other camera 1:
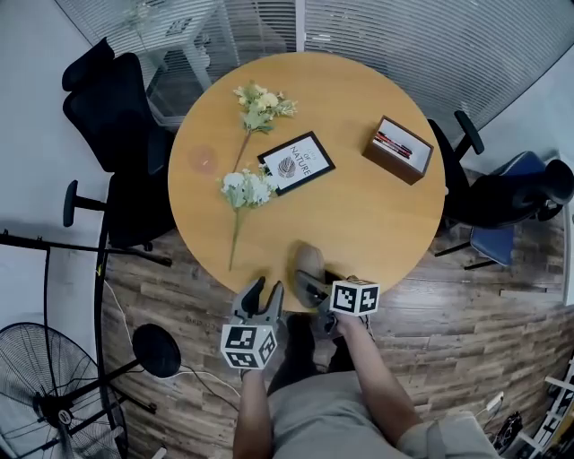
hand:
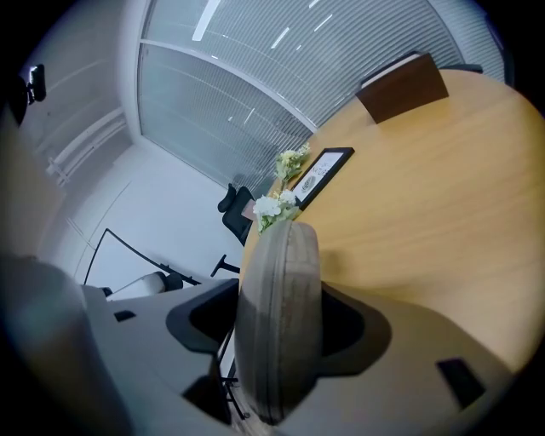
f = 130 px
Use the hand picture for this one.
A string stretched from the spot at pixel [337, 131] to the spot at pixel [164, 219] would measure 164.9 cm.
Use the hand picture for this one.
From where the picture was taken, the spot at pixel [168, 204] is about 118.0 cm away.
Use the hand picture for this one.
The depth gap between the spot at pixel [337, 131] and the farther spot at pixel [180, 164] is 86.0 cm.
